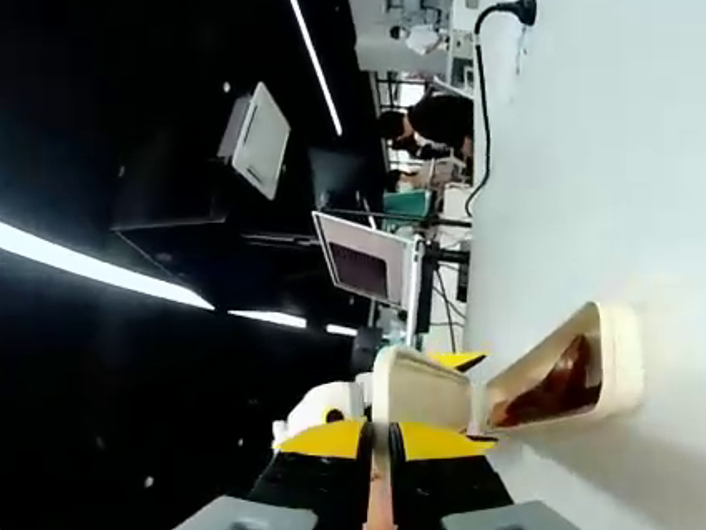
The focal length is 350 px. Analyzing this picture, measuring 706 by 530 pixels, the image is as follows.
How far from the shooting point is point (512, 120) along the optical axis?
418 millimetres

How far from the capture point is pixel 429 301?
700 mm

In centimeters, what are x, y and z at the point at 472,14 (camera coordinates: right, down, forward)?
(109.5, -242.3, 260.0)

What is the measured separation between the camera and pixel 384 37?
4.989 meters

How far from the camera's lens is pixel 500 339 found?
1.302 feet

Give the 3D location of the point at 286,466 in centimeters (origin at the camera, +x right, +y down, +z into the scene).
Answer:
(-1.9, 5.3, 8.2)

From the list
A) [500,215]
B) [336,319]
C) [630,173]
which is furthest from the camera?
[336,319]

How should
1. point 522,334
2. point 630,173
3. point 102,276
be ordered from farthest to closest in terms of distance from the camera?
1. point 102,276
2. point 522,334
3. point 630,173

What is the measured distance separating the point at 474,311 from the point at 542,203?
0.377 metres

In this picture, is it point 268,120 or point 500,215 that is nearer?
point 500,215

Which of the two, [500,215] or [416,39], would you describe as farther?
[416,39]

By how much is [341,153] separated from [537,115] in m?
1.858

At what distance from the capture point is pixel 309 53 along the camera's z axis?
12.861 ft

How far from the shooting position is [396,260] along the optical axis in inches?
33.17

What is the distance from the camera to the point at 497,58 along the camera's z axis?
0.522m

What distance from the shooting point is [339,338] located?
5633 mm

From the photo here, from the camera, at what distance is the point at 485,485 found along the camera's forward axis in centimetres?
6.7

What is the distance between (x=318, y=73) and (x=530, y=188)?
186.72 inches

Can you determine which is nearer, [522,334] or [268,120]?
[522,334]

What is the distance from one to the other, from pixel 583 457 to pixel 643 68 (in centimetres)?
21.5

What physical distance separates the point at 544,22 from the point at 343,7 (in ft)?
19.186

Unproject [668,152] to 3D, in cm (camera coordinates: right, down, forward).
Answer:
(13.6, -5.0, 10.1)

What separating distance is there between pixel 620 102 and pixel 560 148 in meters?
0.106
